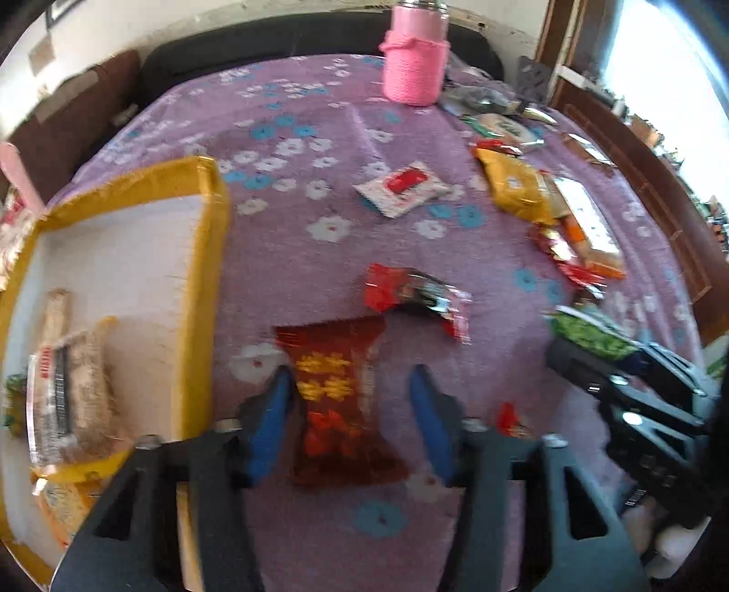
Weighing pixel (513, 115) against pixel (139, 422) for camera distance, the nearer is pixel (139, 422).
Between pixel (483, 94) and pixel (295, 430), the one more in the foreground is pixel (295, 430).
Weighing pixel (511, 220) against pixel (449, 313) for camera distance, the nearer is pixel (449, 313).
The Euclidean distance from pixel (483, 94) to pixel (449, 313) measures 0.356 m.
In this image, the depth of pixel (387, 299) is roughly 0.143 m.
